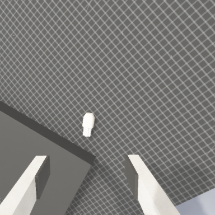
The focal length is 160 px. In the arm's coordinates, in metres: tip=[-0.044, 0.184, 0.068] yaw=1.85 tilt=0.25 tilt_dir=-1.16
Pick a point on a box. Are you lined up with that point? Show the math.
Box: pixel (14, 150)
Spot straight below the gripper: (106, 126)
Error right in the picture: about -0.152 m
Error up in the picture: about -0.044 m
Picture right, in the arm's axes = (cos(yaw), sin(yaw)) = (cos(1.85), sin(1.85)) = (-0.276, 0.961)
Picture up, in the arm's axes = (-sin(yaw), cos(yaw)) = (-0.961, -0.276)
Move = error right * picture right + error up * picture up = -0.152 * (-0.276, 0.961) + (-0.044) * (-0.961, -0.276) = (0.084, -0.134) m
Goal = tip + move = (-0.044, 0.184) + (0.084, -0.134) = (0.040, 0.050) m
Length of the move = sqrt(0.084^2 + (-0.134)^2) = 0.158 m
Lined up (within 0.02 m)? 0.158 >= 0.02, so no
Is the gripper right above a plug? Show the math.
Plug: pixel (88, 124)
Spot straight below the gripper: (106, 126)
Error right in the picture: about -0.027 m
Error up in the picture: about 0.006 m
Picture right, in the arm's axes = (cos(yaw), sin(yaw)) = (cos(1.85), sin(1.85)) = (-0.276, 0.961)
Picture up, in the arm's axes = (-sin(yaw), cos(yaw)) = (-0.961, -0.276)
Move = error right * picture right + error up * picture up = -0.027 * (-0.276, 0.961) + 0.006 * (-0.961, -0.276) = (0.002, -0.028) m
Goal = tip + move = (-0.044, 0.184) + (0.002, -0.028) = (-0.042, 0.156) m
Length of the move = sqrt(0.002^2 + (-0.028)^2) = 0.028 m
Lined up (within 0.02 m)? 0.028 >= 0.02, so no
